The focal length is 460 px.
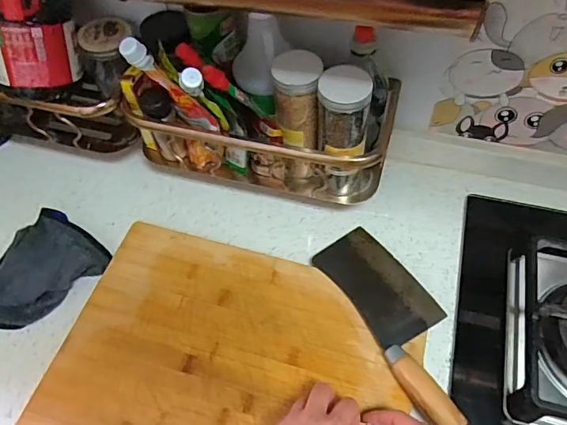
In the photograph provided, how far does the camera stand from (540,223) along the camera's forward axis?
852 mm

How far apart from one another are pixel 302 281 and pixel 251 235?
0.364 feet

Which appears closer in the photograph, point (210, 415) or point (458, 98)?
point (210, 415)

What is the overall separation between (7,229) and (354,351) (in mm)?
518

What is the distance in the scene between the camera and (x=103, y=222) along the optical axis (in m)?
0.67

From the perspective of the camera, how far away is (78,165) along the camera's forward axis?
2.405 ft

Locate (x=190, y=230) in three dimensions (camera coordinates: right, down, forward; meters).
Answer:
(-0.131, 0.025, 0.660)

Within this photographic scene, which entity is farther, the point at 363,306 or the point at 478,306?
the point at 478,306

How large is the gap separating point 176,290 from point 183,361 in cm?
9.1

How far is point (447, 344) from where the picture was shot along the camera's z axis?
546 millimetres

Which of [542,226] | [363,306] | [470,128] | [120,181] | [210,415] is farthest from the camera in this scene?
[542,226]

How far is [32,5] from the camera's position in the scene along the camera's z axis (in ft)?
1.82

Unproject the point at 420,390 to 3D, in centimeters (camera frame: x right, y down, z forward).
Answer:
(14.4, 18.8, 48.1)

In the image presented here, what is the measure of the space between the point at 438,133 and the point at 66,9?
524 mm

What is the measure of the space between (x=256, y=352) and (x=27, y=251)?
0.35 m

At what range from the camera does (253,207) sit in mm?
675

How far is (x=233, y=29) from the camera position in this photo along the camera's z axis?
1.853 ft

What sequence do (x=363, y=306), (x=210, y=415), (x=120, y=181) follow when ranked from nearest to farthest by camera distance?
1. (x=210, y=415)
2. (x=363, y=306)
3. (x=120, y=181)

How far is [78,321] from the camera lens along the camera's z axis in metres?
0.58

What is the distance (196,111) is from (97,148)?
0.20m

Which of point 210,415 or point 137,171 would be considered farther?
point 137,171

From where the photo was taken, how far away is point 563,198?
0.67 meters

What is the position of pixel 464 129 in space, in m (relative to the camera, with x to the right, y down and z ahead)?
(0.254, -0.117, 0.638)
